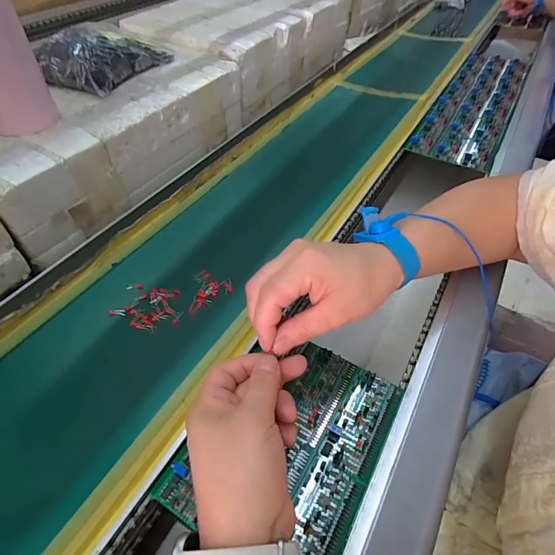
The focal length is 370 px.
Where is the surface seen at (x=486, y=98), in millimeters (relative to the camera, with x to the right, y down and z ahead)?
(380, -325, 673)

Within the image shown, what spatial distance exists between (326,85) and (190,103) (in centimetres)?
27.1

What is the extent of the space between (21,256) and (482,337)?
496 millimetres

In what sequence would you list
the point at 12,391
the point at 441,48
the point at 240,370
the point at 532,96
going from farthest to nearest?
the point at 441,48, the point at 532,96, the point at 12,391, the point at 240,370

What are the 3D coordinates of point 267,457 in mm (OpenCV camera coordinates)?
(-5, 97, 200)

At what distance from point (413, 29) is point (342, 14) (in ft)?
0.606

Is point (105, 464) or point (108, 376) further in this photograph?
point (108, 376)

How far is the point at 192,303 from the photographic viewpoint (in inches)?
14.08

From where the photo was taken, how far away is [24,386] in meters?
0.310

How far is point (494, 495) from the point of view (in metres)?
0.344

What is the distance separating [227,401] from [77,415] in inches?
5.77

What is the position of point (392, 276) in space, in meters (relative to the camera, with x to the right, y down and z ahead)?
(0.082, -0.001, 0.264)

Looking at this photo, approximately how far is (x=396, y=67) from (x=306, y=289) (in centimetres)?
74.1

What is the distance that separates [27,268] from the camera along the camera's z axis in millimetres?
439

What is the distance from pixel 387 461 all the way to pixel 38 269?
44.6 cm

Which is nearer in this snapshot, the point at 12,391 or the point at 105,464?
the point at 105,464

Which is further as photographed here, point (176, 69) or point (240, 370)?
point (176, 69)

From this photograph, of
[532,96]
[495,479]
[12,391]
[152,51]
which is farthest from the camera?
[532,96]

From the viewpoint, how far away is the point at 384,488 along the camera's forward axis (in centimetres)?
25.2

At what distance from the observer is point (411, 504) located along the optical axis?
24.6 centimetres

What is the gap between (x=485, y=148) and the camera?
0.554 metres

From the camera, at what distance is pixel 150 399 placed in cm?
30.0

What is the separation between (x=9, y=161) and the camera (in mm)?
416
